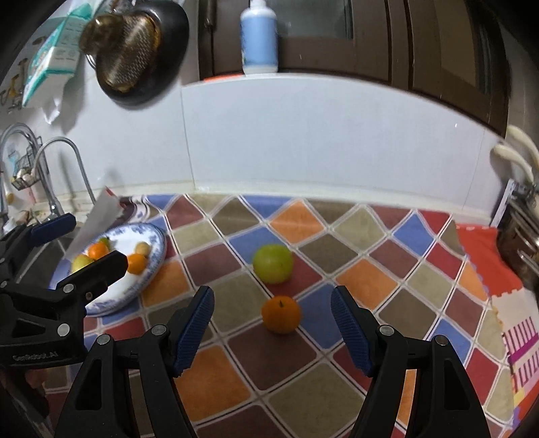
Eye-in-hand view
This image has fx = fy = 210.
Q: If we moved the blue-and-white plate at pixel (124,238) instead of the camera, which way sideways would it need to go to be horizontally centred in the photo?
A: Right.
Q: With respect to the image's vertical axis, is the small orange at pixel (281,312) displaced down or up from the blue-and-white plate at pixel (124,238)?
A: Down.
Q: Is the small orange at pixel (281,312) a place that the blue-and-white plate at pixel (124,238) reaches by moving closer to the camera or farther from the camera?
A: Closer.
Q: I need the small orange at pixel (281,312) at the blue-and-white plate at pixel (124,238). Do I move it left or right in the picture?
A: Left.
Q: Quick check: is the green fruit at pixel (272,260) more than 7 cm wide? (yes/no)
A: No.
